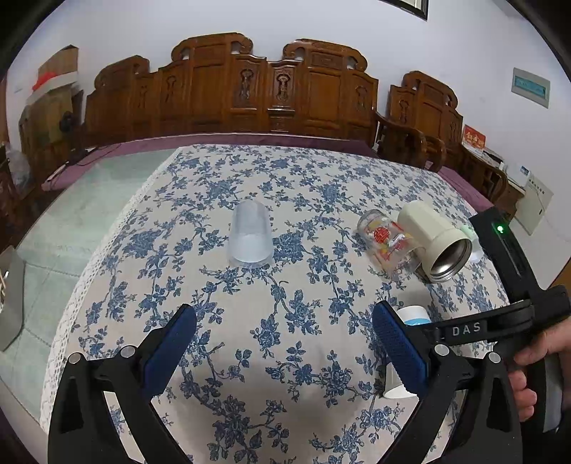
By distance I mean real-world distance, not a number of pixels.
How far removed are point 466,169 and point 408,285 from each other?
157.7cm

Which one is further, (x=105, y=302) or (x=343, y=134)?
(x=343, y=134)

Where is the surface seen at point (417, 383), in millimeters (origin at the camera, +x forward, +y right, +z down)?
(58, 49, 53)

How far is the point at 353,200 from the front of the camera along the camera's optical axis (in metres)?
0.448

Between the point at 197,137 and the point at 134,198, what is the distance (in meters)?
0.841

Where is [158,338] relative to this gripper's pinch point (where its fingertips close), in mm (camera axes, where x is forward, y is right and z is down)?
(-56, -53, 6)

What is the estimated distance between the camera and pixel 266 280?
0.896ft

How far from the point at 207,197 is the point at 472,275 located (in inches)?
21.48

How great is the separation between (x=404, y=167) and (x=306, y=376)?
773 mm

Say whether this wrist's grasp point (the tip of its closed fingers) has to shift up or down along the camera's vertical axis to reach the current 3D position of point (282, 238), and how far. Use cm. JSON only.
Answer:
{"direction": "up", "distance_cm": 4.1}

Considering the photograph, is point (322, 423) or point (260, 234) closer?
point (322, 423)

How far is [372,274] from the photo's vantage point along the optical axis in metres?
0.297

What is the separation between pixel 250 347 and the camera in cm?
20.5

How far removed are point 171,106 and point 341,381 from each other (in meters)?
1.521

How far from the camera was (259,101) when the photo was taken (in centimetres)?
109.3

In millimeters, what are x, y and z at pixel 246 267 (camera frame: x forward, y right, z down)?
(285, -51, 34)

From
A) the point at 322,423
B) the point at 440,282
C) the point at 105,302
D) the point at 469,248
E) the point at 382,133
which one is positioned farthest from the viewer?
the point at 382,133

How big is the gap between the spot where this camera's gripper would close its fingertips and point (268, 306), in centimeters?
12.3

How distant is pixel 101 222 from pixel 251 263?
332 mm

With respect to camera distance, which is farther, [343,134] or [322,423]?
[343,134]

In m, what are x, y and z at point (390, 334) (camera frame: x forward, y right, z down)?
(0.089, 0.050, 0.044)

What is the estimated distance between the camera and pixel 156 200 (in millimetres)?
385

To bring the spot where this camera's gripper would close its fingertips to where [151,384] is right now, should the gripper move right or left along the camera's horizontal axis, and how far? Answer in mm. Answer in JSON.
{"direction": "left", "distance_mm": 49}

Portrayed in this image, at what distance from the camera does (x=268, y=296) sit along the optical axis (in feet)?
0.841

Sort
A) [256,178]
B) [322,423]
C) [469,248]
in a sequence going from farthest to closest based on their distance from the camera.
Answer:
[256,178] > [469,248] > [322,423]

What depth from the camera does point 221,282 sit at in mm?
262

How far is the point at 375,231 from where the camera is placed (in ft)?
0.982
